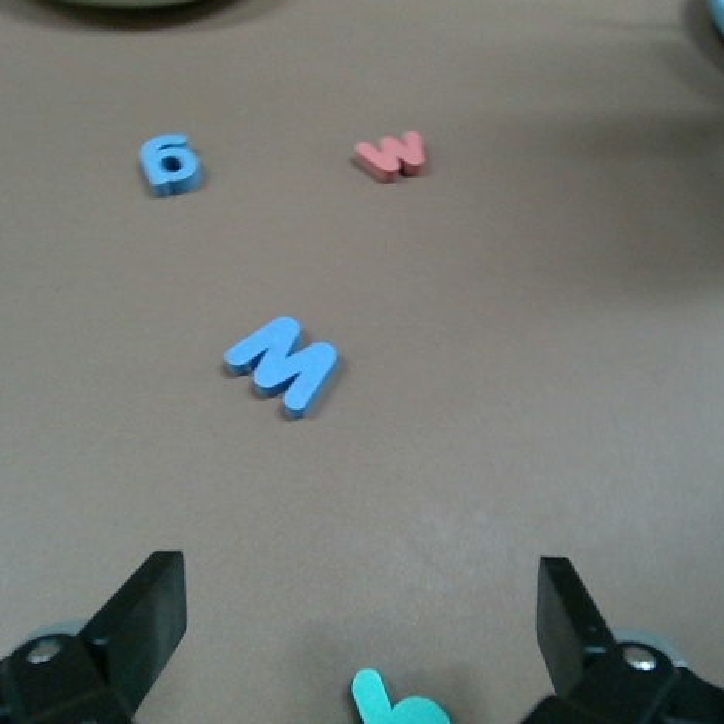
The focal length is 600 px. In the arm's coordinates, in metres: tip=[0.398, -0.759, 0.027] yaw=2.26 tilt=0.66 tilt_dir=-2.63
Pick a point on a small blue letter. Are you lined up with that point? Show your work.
Small blue letter: at (300, 375)
Spot straight below the gripper: (355, 609)
Error right in the picture ≈ -0.024 m
Error up in the picture ≈ 0.083 m
Picture right, in the arm's axes = (cos(yaw), sin(yaw)) = (cos(2.26), sin(2.26)) = (-0.636, 0.772)
Picture up, in the arm's axes = (-sin(yaw), cos(yaw)) = (-0.772, -0.636)
Move = error right × picture right + error up × picture up = -0.024 × (-0.636, 0.772) + 0.083 × (-0.772, -0.636) = (-0.049, -0.071) m
New position = tip + move = (0.398, -0.759) + (-0.049, -0.071) = (0.349, -0.830) m
Distance to move = √((-0.049)² + (-0.071)²) = 0.086 m
Lined up (within 0.02 m)? 0.086 ≥ 0.02, so no
